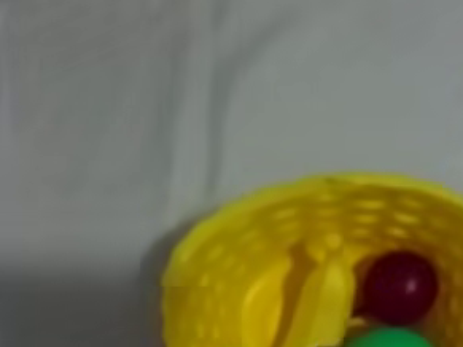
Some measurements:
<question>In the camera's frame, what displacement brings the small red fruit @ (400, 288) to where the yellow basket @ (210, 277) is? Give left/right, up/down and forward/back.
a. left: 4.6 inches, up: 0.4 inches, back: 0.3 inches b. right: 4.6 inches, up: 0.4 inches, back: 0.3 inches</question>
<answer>a.</answer>
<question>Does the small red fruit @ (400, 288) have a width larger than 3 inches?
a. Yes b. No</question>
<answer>b.</answer>
